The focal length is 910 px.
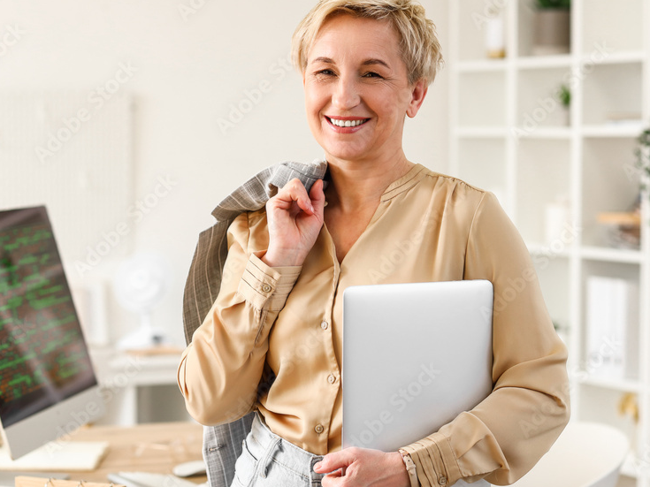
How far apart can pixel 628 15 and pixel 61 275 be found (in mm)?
2652

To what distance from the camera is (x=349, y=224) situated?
1380 mm

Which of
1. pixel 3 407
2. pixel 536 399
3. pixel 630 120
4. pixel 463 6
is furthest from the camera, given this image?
pixel 463 6

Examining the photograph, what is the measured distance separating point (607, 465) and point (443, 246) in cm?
108

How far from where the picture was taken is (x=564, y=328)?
4047mm

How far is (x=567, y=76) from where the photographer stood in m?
4.01

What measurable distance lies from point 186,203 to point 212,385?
8.94 ft

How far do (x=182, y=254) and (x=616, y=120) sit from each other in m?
1.90

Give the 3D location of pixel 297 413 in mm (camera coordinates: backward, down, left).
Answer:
(-1298, 243, 39)

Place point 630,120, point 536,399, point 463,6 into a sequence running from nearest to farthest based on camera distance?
point 536,399 → point 630,120 → point 463,6

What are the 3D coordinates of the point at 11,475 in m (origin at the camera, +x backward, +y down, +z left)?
(-1.95, 0.50, 0.68)

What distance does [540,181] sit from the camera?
13.5ft

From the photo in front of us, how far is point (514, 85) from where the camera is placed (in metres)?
4.01

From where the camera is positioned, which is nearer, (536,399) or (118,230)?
(536,399)

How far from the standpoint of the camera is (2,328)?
1.84 metres

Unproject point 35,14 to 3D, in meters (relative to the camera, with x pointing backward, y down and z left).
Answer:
(-3.74, -0.94, 1.19)

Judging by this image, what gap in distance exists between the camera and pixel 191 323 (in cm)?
158

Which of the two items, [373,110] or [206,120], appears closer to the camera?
[373,110]

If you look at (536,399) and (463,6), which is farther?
(463,6)

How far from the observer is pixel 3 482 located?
6.24ft

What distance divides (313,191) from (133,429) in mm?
1271

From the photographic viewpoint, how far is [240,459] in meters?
1.40

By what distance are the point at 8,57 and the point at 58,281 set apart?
1972 mm
